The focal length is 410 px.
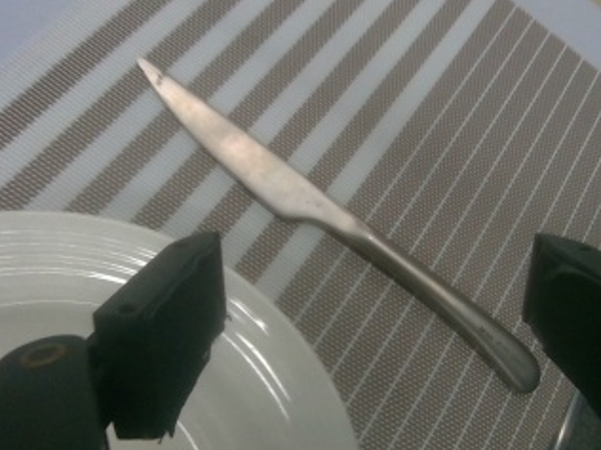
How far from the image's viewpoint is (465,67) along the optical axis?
0.225 m

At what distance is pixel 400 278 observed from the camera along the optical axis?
191 millimetres

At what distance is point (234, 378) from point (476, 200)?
14.6cm

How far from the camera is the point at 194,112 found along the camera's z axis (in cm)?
19.4

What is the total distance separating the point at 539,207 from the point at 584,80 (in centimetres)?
9.4

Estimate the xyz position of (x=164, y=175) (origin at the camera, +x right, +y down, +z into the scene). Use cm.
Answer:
(-5.9, -2.2, 18.7)

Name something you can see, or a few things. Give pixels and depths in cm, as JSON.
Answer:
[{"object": "knife", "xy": [331, 217], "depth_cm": 19.3}]

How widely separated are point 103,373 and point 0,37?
190 mm

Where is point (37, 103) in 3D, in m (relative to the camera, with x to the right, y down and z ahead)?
(-0.112, -0.052, 0.186)

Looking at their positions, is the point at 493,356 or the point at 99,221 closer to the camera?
the point at 99,221

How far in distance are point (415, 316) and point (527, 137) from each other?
0.122m

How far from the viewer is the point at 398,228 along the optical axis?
0.650ft

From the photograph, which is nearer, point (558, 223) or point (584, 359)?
point (584, 359)

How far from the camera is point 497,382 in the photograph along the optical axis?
0.188m

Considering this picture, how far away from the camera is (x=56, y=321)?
6.02 inches

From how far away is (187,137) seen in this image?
0.632 ft

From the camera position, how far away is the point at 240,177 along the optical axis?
192 mm

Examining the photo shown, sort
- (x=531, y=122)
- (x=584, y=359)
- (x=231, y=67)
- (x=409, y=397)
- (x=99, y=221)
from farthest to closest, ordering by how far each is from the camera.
(x=531, y=122), (x=231, y=67), (x=409, y=397), (x=99, y=221), (x=584, y=359)
